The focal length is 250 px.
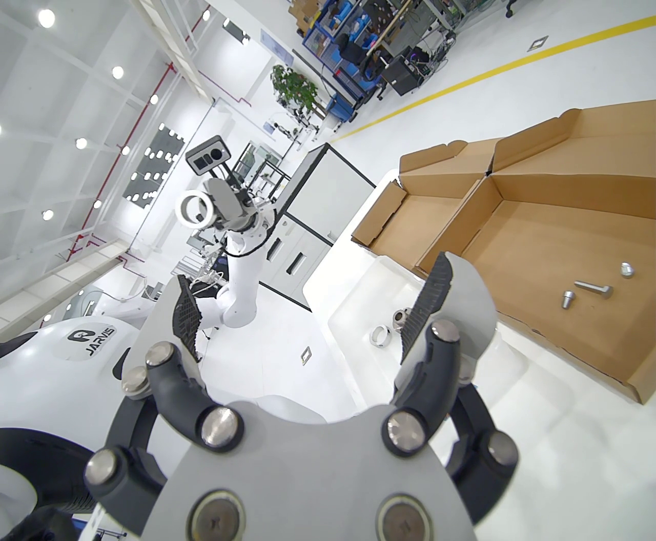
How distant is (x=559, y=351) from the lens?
249 millimetres

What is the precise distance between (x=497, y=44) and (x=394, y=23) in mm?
1675

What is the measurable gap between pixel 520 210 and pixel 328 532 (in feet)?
1.768

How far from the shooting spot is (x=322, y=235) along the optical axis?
124.9cm

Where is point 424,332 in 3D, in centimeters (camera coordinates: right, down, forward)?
(3.5, 2.2, 7.7)

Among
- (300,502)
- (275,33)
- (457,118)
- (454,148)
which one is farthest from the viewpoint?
(275,33)

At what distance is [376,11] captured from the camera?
3200mm

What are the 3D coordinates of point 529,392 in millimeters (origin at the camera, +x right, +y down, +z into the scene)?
(265, 158, 283)

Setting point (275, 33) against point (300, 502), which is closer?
point (300, 502)

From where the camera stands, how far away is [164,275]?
598.2 cm

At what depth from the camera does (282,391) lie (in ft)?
7.149

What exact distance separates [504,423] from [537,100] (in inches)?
82.50

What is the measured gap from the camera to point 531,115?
56.30 inches

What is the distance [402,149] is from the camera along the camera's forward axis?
2.771 meters

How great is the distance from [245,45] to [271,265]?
590.0 cm

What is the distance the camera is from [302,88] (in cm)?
490.9

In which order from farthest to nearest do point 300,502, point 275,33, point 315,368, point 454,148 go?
point 275,33, point 315,368, point 454,148, point 300,502

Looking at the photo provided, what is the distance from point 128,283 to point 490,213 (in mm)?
7013

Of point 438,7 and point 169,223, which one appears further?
point 169,223

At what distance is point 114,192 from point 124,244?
1227mm

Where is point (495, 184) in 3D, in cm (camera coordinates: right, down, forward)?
(33.7, -15.1, 43.9)

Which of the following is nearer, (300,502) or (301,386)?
(300,502)

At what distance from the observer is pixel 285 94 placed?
4.959 m
